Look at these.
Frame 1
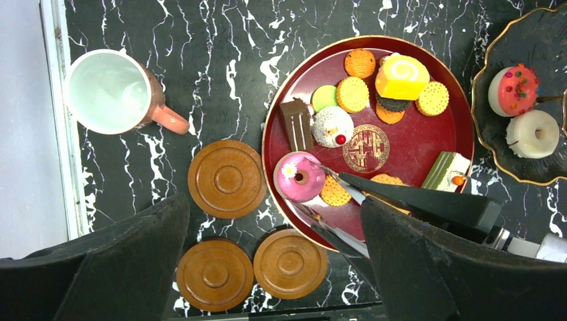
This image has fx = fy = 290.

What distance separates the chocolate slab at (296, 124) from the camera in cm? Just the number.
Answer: 36.6
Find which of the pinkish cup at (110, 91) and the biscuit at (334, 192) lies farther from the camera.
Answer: biscuit
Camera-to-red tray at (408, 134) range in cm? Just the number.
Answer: 41.9
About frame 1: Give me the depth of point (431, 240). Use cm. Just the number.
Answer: 8.4
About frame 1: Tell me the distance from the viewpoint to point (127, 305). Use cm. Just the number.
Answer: 8.8
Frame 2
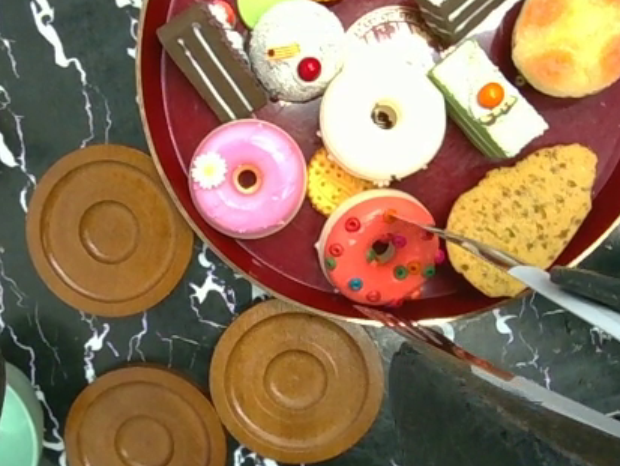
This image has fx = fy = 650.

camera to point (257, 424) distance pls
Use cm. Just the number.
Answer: 41.2
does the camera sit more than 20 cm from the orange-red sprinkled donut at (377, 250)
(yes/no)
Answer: yes
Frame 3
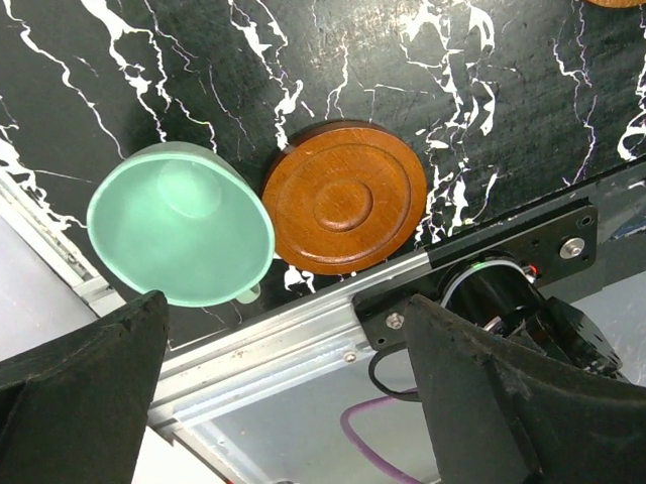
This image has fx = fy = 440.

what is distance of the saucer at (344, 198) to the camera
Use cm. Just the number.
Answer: 28.7
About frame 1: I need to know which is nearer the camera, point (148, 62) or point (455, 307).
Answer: point (455, 307)
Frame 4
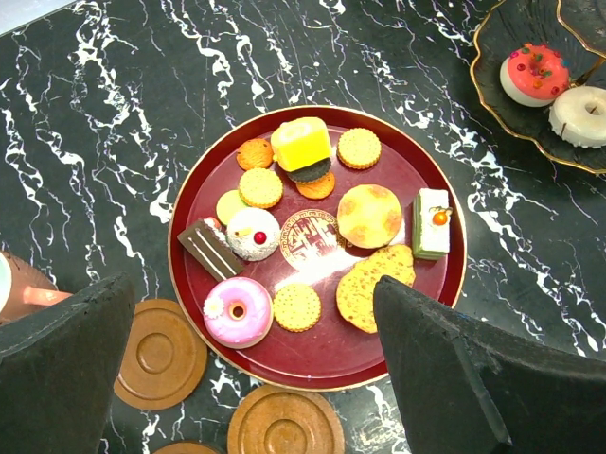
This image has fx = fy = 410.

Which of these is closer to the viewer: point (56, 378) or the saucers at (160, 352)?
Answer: point (56, 378)
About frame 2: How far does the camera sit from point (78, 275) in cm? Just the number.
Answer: 39.9
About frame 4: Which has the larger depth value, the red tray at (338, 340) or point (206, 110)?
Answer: point (206, 110)
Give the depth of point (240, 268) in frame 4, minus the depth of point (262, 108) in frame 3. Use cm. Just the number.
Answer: 17.8
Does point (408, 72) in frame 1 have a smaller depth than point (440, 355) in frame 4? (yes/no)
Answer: no
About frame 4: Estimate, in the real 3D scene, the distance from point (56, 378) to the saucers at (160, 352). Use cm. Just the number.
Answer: 34.2
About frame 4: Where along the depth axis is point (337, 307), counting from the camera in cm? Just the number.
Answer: 42.1
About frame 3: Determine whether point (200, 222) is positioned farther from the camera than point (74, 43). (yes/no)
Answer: yes
